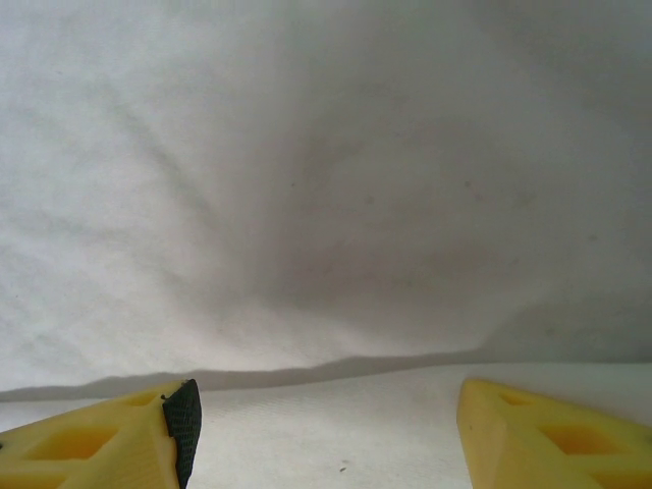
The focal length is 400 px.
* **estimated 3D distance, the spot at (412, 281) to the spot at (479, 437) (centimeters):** 3.7
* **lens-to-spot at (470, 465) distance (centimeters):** 8.7
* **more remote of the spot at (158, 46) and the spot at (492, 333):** spot at (158, 46)
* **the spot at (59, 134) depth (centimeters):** 13.6
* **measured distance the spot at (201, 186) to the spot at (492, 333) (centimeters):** 8.9
